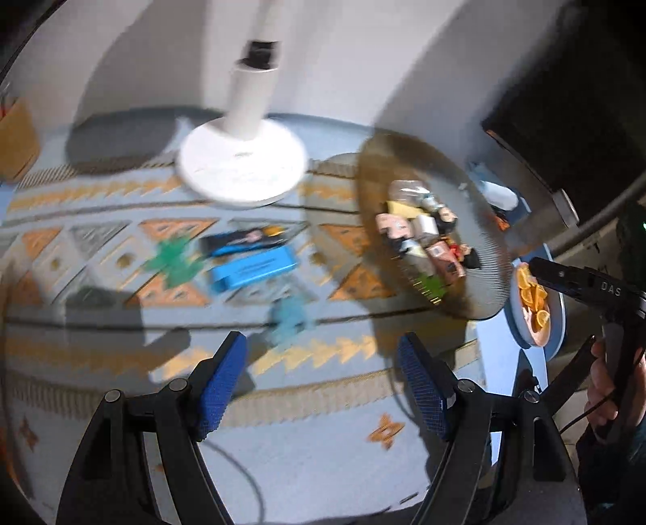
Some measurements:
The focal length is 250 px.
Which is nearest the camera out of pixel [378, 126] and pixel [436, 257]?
pixel [436, 257]
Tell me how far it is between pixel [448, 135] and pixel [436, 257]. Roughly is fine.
28 cm
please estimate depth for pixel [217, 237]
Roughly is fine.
22 cm
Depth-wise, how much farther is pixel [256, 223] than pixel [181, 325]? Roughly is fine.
6 cm
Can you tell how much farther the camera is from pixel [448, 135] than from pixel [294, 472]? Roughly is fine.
22 cm
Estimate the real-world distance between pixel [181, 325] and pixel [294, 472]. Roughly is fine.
17 cm
